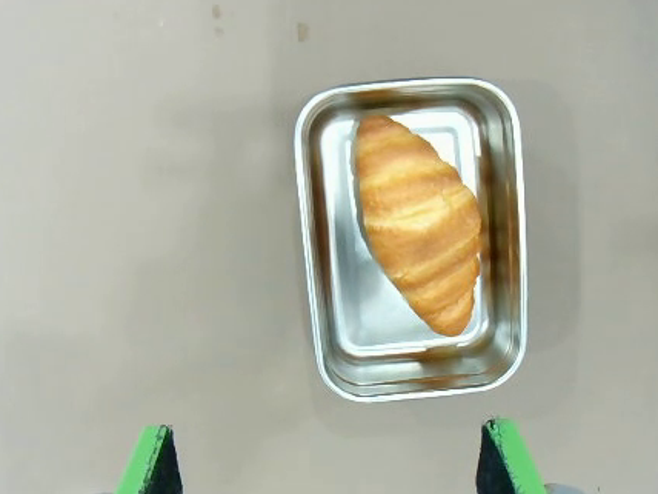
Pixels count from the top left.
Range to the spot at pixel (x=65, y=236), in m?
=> 0.371
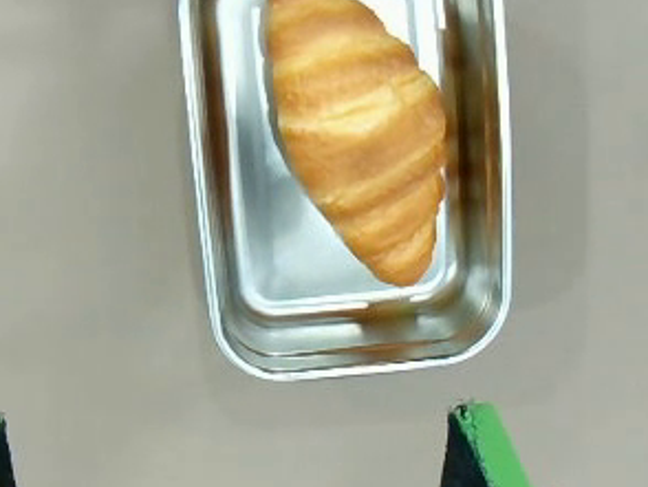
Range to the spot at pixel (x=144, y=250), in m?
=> 0.374
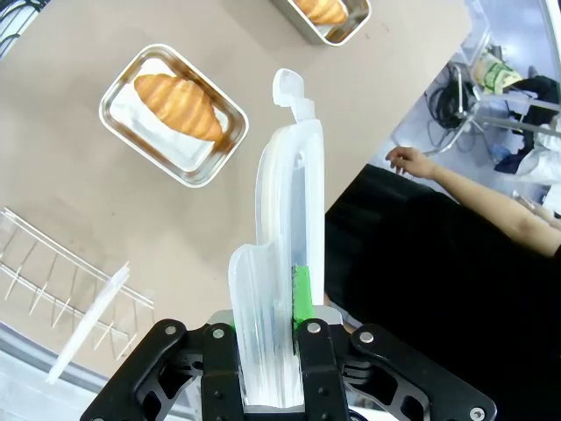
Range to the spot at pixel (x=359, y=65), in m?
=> 0.529
